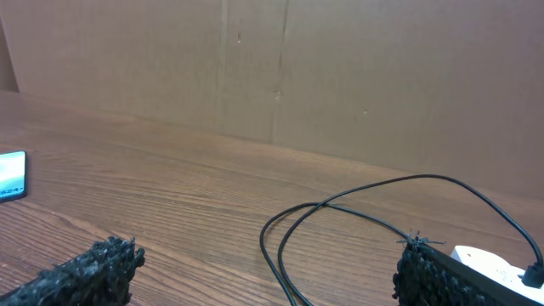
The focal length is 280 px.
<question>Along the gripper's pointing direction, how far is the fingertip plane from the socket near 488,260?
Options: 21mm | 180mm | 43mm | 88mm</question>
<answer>180mm</answer>
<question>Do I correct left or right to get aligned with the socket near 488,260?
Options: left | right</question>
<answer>right</answer>
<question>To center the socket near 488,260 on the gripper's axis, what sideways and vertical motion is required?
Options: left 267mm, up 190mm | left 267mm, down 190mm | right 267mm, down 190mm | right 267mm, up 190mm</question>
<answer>right 267mm, down 190mm</answer>
